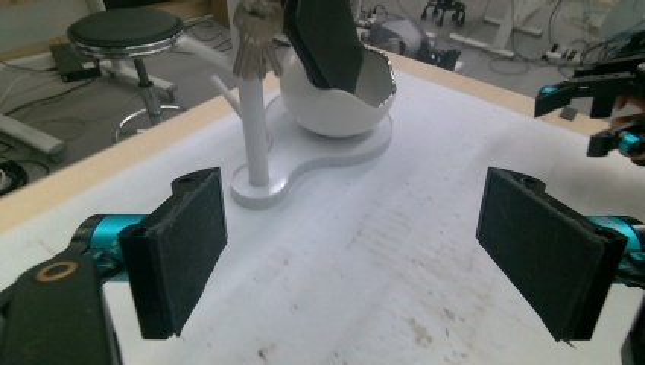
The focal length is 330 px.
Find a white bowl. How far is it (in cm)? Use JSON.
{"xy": [339, 114], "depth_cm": 34.4}
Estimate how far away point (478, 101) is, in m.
0.519
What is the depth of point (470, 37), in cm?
248.5
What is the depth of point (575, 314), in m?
0.069
